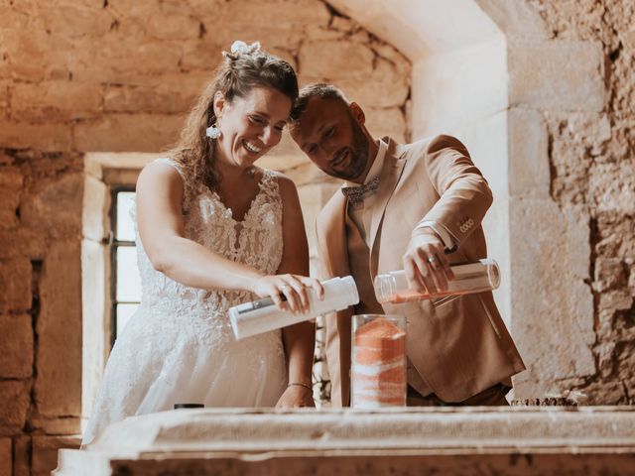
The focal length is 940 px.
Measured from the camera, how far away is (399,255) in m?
2.35

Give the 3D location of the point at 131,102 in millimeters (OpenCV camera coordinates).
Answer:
(-798, -581, 4051)

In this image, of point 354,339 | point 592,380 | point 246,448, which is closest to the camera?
point 246,448

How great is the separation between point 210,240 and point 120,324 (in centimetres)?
206

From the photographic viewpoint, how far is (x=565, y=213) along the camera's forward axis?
355cm

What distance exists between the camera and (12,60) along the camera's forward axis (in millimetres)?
4031

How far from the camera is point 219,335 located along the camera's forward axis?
231cm

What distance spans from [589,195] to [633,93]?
0.45 metres

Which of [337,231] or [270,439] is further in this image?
[337,231]

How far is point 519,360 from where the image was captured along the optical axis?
2305mm

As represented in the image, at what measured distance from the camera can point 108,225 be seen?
13.9 ft

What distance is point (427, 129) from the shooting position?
4.07m

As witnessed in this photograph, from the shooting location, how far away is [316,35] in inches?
165

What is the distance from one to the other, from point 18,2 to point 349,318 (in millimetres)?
2498

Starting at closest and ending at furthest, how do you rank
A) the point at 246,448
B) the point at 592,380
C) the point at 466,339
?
the point at 246,448
the point at 466,339
the point at 592,380

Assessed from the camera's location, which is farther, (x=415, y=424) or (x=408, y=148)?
(x=408, y=148)

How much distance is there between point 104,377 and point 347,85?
2.20 meters

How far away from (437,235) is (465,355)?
1.72ft

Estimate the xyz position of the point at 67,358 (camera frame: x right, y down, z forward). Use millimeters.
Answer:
(-1030, 498, 3900)

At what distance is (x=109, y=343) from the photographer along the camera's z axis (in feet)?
13.7

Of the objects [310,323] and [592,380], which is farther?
[592,380]

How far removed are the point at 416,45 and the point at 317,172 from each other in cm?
70

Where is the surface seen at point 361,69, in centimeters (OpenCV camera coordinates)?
(20, -75, 420)
